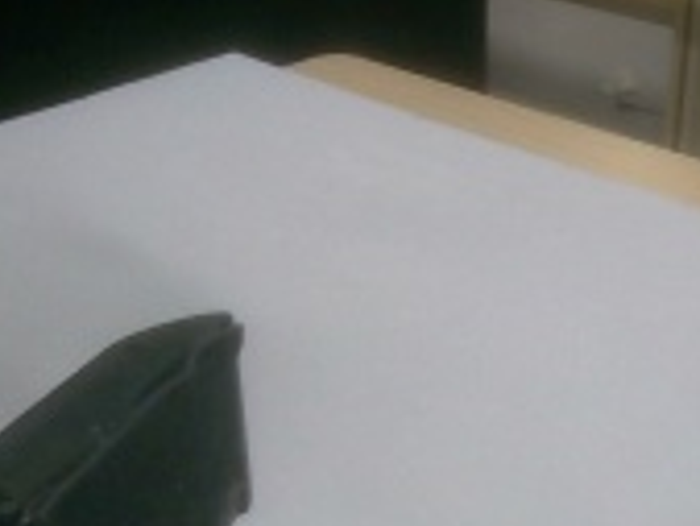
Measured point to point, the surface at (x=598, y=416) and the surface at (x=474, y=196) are 190 millimetres apart.
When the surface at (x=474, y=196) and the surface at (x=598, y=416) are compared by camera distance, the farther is the surface at (x=474, y=196).
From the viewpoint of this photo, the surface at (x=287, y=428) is 342 millimetres away.
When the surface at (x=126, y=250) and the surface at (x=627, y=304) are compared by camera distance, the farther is the surface at (x=126, y=250).
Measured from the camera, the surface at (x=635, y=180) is 535 millimetres away.
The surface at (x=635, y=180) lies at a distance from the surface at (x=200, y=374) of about 489 millimetres.
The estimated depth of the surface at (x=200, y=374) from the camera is 87 millimetres.
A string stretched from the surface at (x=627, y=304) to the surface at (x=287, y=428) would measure 157 millimetres.
